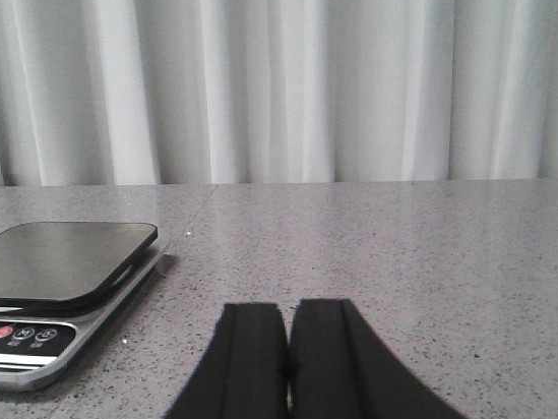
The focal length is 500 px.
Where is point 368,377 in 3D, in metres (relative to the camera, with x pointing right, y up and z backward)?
(0.014, -0.026, -0.077)

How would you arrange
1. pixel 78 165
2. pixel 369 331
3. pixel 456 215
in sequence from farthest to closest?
pixel 78 165
pixel 456 215
pixel 369 331

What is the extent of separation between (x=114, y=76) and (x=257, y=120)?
210 mm

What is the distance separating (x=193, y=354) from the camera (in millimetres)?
337

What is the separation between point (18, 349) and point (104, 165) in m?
0.501

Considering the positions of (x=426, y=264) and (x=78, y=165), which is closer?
(x=426, y=264)

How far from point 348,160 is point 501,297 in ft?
1.225

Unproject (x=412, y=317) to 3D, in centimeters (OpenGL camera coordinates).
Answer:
(9.9, -8.0, -37.5)

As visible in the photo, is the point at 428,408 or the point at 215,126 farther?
the point at 215,126

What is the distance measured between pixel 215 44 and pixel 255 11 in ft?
0.230

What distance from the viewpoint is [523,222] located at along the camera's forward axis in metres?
0.553

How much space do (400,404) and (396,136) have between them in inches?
26.66

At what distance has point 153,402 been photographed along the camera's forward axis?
0.968ft

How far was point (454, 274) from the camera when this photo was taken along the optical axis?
0.439 m

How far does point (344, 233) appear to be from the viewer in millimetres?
534

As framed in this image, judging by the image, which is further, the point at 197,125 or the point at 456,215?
the point at 197,125

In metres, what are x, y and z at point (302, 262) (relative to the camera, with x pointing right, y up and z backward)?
(0.022, -0.050, -0.469)

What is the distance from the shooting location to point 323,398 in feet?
0.253

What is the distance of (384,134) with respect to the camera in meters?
0.719

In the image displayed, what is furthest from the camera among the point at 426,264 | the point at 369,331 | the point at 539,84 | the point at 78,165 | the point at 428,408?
the point at 78,165

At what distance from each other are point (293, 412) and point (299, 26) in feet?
2.167

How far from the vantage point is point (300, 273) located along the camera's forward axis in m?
0.448

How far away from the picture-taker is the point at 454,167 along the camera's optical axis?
28.57 inches
